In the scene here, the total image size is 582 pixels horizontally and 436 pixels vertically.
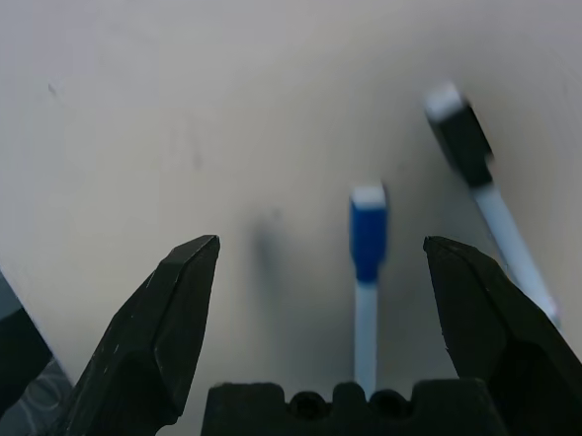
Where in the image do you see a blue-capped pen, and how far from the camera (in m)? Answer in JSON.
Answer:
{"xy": [369, 244], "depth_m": 0.163}

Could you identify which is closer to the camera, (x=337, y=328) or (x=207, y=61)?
(x=207, y=61)

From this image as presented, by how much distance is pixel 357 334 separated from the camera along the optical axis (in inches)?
6.98

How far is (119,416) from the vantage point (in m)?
0.068

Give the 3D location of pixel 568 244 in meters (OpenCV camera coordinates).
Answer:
(0.116, 0.011, 0.164)

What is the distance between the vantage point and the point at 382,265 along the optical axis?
16.7cm

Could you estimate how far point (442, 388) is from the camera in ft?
0.203

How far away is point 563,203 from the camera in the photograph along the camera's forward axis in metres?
0.158

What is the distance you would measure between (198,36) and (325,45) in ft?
0.150

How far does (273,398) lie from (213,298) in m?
0.116

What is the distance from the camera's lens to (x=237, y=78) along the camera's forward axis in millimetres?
142

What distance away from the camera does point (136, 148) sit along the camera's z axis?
0.150 m

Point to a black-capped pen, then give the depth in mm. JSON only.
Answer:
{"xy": [459, 138], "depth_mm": 150}

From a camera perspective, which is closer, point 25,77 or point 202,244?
point 202,244

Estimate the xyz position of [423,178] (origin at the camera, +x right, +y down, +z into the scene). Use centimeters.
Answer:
(5.2, -1.6, 15.5)

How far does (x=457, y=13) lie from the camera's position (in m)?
0.136

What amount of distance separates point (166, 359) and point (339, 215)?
0.097 m

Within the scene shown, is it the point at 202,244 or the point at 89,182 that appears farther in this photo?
the point at 89,182

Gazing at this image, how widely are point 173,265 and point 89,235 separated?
8.5 centimetres
